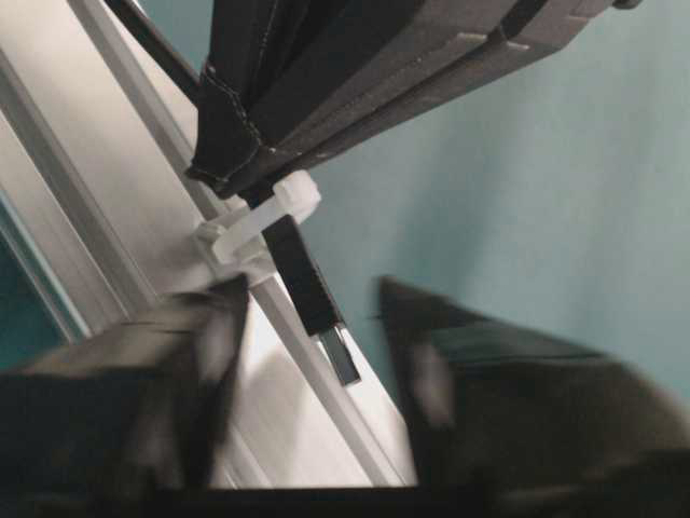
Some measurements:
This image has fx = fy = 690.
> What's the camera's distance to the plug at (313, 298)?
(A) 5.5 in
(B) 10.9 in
(A) 5.5 in
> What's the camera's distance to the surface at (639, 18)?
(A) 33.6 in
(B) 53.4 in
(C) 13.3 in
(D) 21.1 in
(C) 13.3 in
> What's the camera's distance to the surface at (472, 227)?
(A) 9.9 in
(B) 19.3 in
(A) 9.9 in
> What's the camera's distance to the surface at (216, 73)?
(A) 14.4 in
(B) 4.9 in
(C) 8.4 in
(B) 4.9 in
